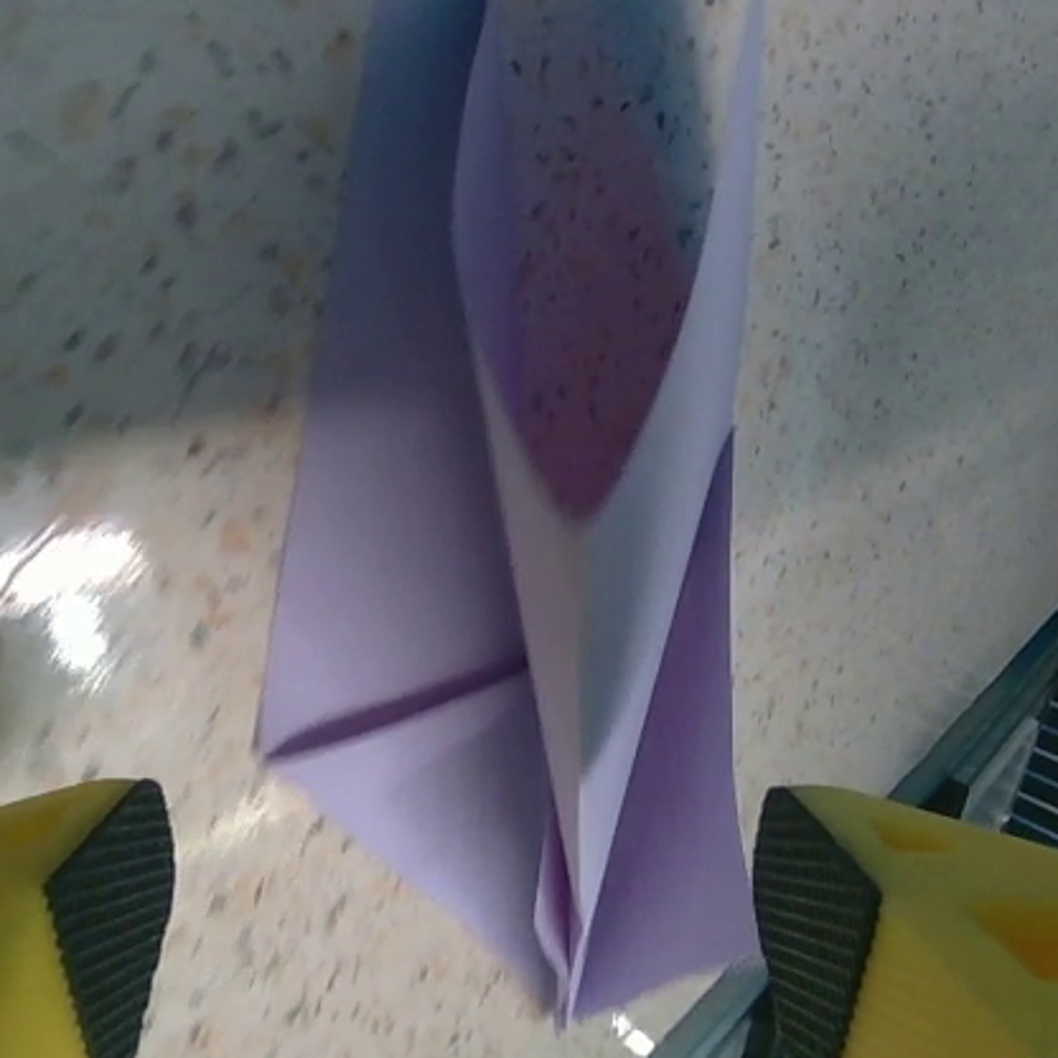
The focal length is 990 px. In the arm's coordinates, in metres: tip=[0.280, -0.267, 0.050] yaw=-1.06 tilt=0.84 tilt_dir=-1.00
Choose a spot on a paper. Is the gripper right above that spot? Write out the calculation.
Paper: pixel (494, 698)
Spot straight below the gripper: (224, 669)
Gap right in the image ≈ 0.048 m
Gap up in the image ≈ -0.030 m
Image right, in the arm's axes = (cos(yaw), sin(yaw)) = (cos(-1.06), sin(-1.06)) = (0.489, -0.872)
Image up, in the arm's axes = (-sin(yaw), cos(yaw)) = (0.872, 0.489)
Move = gap right × image right + gap up × image up = 0.048 × (0.489, -0.872) + (-0.030) × (0.872, 0.489) = (-0.003, -0.057) m
Target = tip + move = (0.280, -0.267) + (-0.003, -0.057) = (0.277, -0.324) m
Distance to move = √((-0.003)² + (-0.057)²) = 0.057 m
Lined up (within 0.02 m)? 0.057 ≥ 0.02, so no
